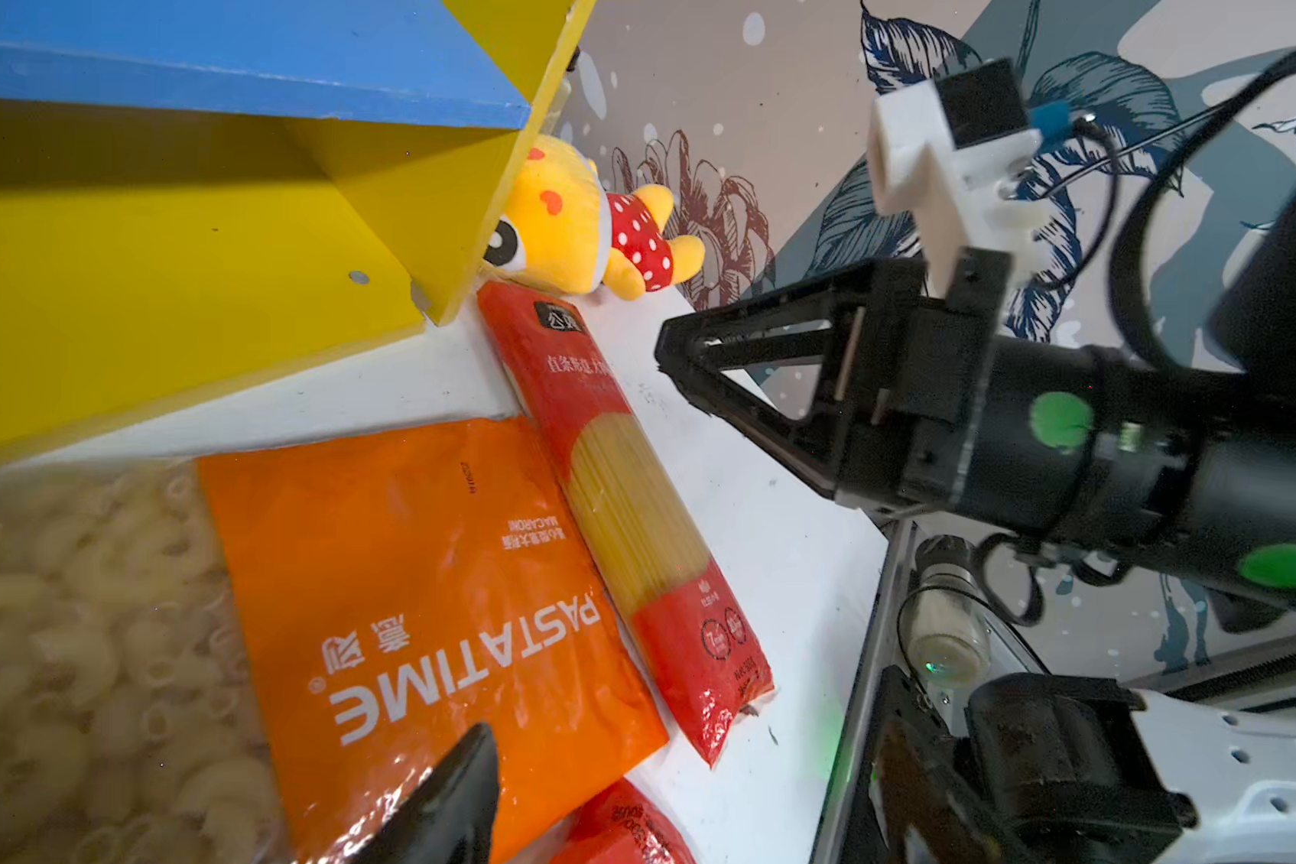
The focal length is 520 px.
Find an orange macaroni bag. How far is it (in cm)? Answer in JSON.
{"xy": [420, 594], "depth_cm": 20.2}
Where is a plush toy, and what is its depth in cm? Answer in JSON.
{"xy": [578, 237], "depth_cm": 35.0}
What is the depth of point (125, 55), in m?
0.12
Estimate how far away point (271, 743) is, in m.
0.15
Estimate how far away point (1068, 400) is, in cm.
14.2
